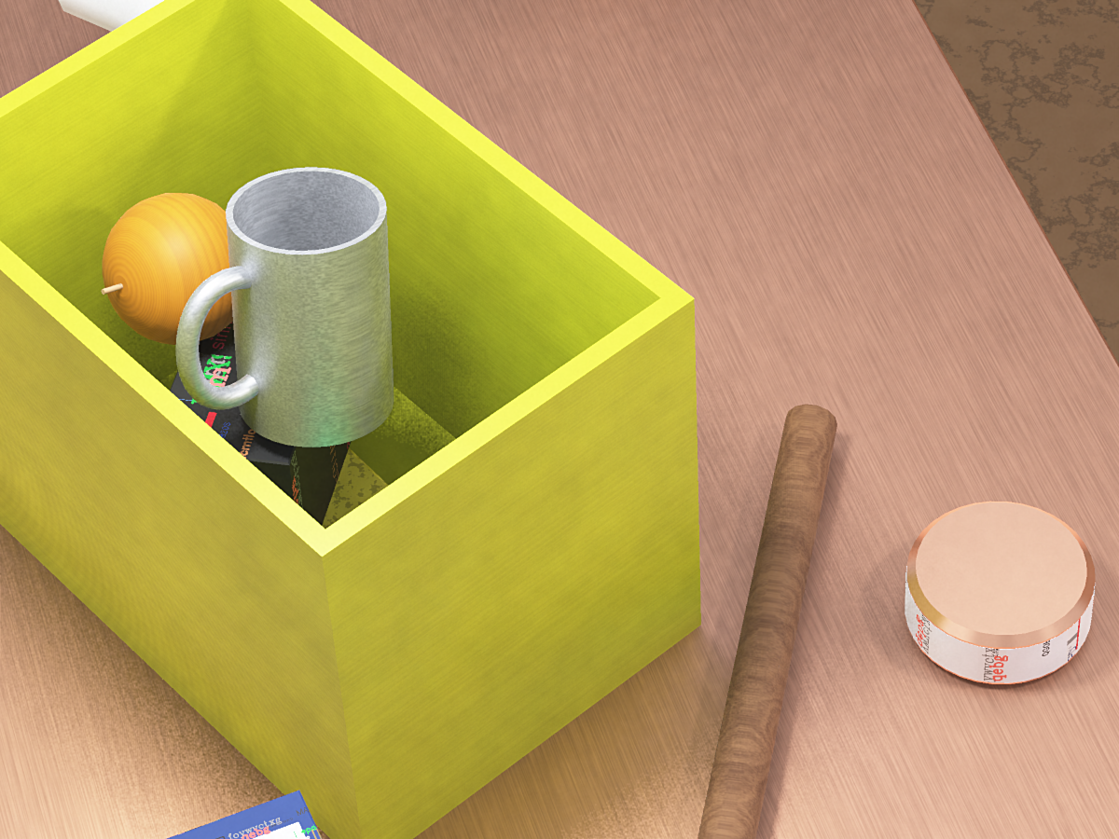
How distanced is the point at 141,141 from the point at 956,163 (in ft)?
1.437

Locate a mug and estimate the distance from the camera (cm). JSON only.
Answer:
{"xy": [301, 309], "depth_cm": 159.7}

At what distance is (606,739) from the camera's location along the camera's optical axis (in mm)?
1680

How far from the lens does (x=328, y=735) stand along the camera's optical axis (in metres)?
1.580

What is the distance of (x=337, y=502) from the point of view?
5.693 ft

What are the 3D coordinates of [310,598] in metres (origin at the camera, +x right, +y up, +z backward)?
(-0.100, -0.072, -1.507)

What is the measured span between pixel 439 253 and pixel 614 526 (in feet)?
0.547

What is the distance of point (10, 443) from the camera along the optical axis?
5.574ft

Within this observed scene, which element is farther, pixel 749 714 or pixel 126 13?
pixel 126 13

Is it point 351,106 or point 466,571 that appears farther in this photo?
point 351,106

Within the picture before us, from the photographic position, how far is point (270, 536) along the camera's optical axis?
150.4 cm

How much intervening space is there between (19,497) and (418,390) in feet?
0.659

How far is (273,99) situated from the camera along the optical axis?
1.748 meters

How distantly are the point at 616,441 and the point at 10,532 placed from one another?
1.141ft

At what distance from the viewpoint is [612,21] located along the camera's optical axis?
198.9 cm

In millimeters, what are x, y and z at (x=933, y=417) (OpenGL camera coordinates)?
(180, 1, -1797)

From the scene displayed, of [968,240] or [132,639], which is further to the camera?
[968,240]

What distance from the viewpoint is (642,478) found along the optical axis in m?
1.609
